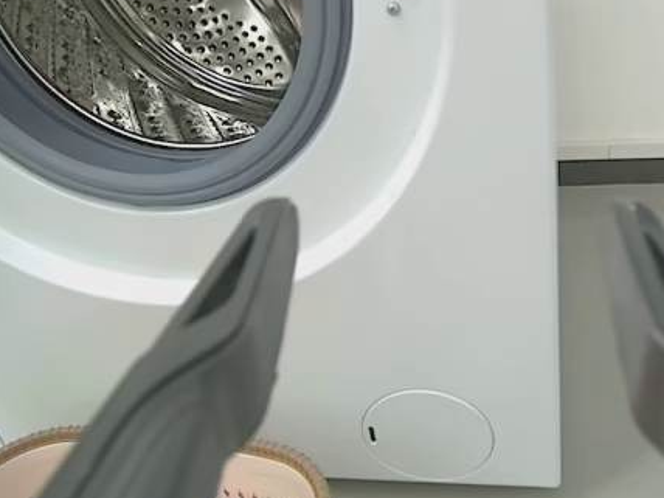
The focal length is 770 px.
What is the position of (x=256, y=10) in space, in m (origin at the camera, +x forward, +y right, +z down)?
(0.897, -0.089, -0.282)

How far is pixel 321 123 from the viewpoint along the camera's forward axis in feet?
1.793

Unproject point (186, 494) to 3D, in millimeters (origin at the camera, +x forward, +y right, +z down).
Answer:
(79, -14, 24)

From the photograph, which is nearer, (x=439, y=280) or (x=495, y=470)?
(x=439, y=280)

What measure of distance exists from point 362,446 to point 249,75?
47.3 cm

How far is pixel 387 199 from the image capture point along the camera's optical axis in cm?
54.7

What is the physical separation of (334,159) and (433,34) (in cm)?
12.2

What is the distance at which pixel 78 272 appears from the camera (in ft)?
2.188

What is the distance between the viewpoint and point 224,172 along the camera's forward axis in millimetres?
584

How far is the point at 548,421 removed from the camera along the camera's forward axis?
63.1 cm

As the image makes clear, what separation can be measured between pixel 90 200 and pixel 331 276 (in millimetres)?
203

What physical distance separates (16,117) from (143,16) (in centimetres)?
34.9

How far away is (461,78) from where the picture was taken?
18.71 inches

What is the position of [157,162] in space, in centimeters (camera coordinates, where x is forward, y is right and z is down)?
(64.0, -14.0, -7.2)

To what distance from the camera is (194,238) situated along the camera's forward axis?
0.626 metres

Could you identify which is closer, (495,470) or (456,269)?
(456,269)

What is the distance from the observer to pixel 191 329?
0.301 ft

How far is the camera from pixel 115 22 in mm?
923

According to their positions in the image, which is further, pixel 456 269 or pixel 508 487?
pixel 508 487

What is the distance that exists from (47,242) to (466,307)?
13.72 inches

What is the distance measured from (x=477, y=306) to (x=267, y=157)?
0.628 ft
